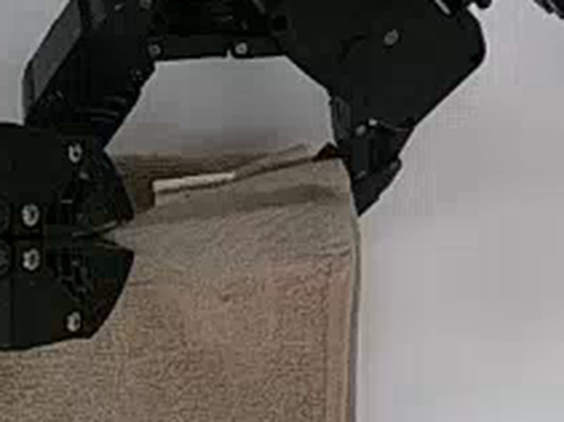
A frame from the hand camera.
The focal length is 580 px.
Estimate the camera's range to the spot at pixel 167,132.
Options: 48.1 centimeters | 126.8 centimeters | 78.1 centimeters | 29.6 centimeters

29.6 centimeters

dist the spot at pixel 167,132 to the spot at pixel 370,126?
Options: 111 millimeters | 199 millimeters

111 millimeters

